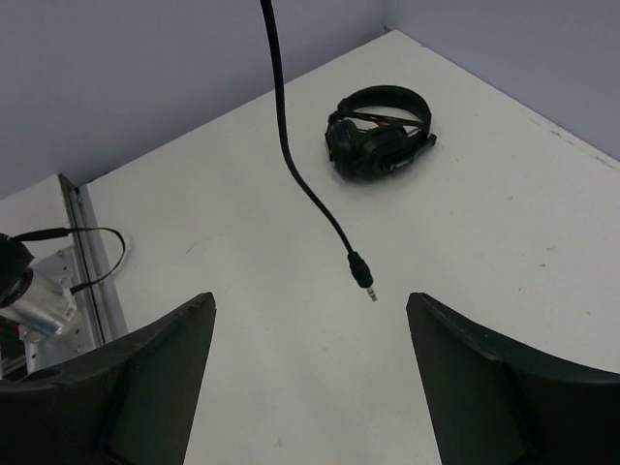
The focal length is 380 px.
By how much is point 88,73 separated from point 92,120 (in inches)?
3.32

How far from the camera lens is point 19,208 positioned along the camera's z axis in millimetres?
659

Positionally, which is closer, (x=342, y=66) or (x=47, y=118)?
(x=47, y=118)

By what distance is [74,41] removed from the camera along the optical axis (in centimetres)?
57.4

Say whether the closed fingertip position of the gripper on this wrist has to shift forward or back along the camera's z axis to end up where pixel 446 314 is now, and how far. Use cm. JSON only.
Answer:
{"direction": "back", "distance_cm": 3.8}

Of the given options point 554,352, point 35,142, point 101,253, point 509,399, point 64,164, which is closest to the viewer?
point 509,399

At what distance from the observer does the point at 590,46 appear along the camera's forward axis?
48.9 centimetres

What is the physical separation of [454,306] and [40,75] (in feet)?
2.26

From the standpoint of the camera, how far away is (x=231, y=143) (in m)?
0.68

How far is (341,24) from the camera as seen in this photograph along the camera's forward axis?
78.3cm

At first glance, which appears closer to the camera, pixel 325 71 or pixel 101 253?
pixel 101 253

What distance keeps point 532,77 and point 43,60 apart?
0.75 meters

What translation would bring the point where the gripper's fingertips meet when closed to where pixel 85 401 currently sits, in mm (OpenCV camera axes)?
(-37, 5, -85)

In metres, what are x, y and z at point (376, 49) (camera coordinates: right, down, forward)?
(0.125, -0.377, 0.771)

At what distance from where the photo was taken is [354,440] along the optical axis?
0.39 metres

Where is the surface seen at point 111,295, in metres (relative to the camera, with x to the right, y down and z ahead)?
(-0.290, 0.087, 0.541)

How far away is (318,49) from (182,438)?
0.82 meters

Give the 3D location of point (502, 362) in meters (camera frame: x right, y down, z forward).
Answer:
(0.037, 0.025, 0.075)

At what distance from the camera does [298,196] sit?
58.8 cm

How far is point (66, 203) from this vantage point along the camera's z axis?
0.65 meters

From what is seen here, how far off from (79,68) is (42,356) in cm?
43.9

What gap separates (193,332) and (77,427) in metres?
0.06

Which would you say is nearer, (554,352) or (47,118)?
(554,352)

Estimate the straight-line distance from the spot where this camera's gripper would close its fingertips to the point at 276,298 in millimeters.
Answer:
356

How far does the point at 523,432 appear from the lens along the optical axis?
0.221ft

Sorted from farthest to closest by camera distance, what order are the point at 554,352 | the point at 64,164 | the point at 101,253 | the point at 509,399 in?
1. the point at 64,164
2. the point at 101,253
3. the point at 554,352
4. the point at 509,399

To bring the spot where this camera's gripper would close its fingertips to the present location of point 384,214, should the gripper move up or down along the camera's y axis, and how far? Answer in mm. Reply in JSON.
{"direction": "up", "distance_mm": 53}
